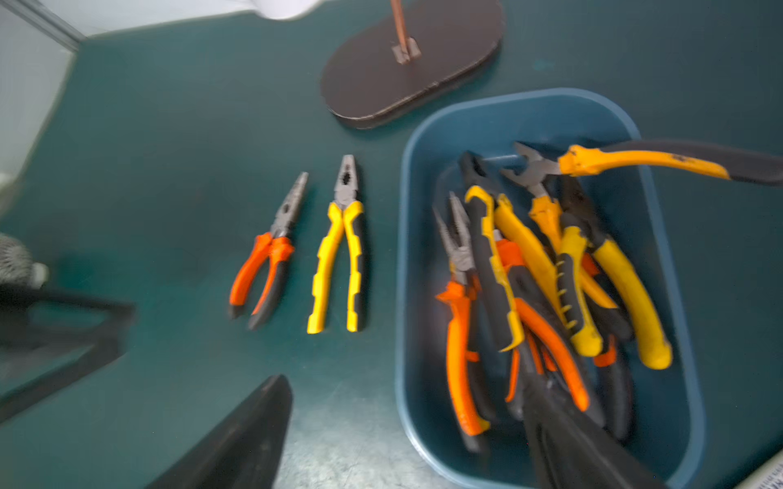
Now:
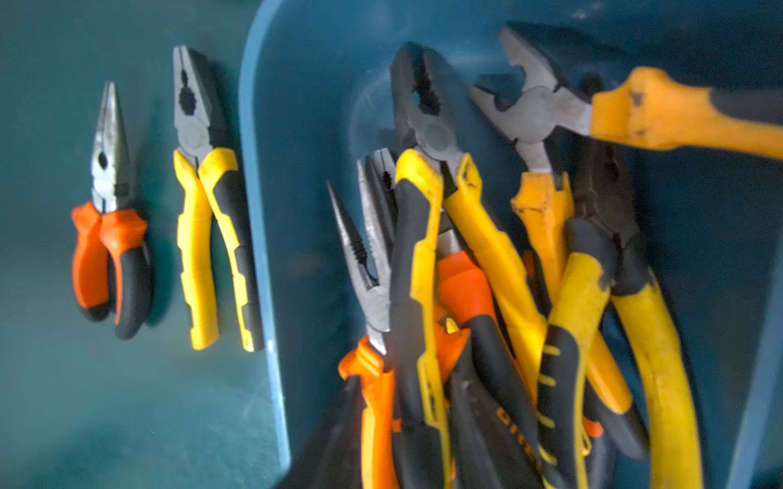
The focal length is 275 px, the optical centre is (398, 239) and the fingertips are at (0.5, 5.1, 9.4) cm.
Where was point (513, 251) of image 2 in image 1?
[533, 235]
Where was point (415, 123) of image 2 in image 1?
[475, 178]
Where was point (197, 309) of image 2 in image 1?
[320, 299]
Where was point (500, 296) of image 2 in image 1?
[528, 259]
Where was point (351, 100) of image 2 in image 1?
[436, 176]
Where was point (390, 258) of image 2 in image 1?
[468, 230]
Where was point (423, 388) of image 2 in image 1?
[494, 268]
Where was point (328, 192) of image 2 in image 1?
[432, 210]
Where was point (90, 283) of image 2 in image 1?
[243, 287]
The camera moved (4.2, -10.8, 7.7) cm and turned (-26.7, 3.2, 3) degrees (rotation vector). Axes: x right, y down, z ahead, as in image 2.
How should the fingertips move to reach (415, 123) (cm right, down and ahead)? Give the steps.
Same point in image 1: (475, 178)
Lens distortion: small
With the camera's turn undone = (475, 178) rotated by (26.7, -3.2, -3) degrees = (468, 12)
Disparity in y = 12 - 123 = -111 px
Pixels from centre = 12 - 239 = -227 px
Depth = (focal length * move down - pixels from centre * move ahead) / disparity = (275 * (-10.8) - (-227) * 7.7) / (-111) = (-2970 - (-1747.9)) / (-111) = -1222.1 / (-111) = 11.0 cm
Right of the camera: about 0.7 cm
Down from the camera: about -4.3 cm
From the fingertips = (right, down, depth) - fingertips = (0.7, -4.3, 11.0) - (0.5, 5.1, 9.4) = (0.2, -9.4, 1.6) cm
Between the fingers? no
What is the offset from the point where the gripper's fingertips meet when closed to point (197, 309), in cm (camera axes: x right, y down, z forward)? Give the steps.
Same point in image 1: (320, 299)
Lens distortion: small
With the camera's turn undone = (320, 299) rotated by (26.7, -3.2, -3) degrees = (302, 173)
Disparity in y = 173 - 309 = -136 px
Pixels from centre = 173 - 239 = -66 px
Depth = (focal length * move down - pixels from centre * move ahead) / disparity = (275 * (-10.8) - (-66) * 7.7) / (-136) = (-2970 - (-508.2)) / (-136) = -2461.8 / (-136) = 18.1 cm
Right of the camera: about -13.3 cm
Down from the camera: about 4.3 cm
From the fingertips = (right, down, depth) - fingertips = (-13.3, 4.3, 18.1) - (0.5, 5.1, 9.4) = (-13.8, -0.8, 8.7) cm
Between the fingers? no
